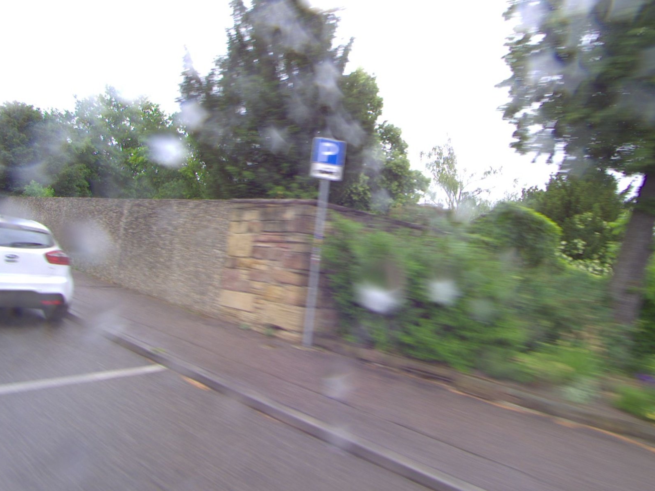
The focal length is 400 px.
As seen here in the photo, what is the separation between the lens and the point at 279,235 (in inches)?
264

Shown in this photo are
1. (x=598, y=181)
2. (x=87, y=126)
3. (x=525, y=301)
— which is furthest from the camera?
(x=87, y=126)

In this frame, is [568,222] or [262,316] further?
[568,222]

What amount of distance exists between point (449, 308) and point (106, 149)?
37.5 m

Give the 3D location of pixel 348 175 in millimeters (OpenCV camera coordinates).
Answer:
(557, -1739, 10478)

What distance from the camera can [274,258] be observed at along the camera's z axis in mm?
6707

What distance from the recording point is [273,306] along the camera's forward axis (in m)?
6.57

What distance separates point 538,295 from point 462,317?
2204mm

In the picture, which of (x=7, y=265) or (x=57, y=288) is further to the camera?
(x=57, y=288)

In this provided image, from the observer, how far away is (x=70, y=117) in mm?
35610

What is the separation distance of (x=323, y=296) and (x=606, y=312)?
15.2 feet

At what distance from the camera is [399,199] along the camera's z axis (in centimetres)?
2162

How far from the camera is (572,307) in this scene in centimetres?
655

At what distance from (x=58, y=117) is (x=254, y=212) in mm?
34815

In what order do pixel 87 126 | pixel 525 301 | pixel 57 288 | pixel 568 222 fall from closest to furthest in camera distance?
1. pixel 57 288
2. pixel 525 301
3. pixel 568 222
4. pixel 87 126

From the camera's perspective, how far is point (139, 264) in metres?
10.0

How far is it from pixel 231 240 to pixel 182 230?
1.97m

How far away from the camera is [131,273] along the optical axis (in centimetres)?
1026

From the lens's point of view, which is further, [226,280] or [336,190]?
[336,190]

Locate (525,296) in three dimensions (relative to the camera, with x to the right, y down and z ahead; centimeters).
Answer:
(308, 77, 613)

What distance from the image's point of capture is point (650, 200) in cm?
704

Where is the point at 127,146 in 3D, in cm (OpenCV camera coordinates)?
(-1890, -897, 3921)

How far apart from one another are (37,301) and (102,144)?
1496 inches
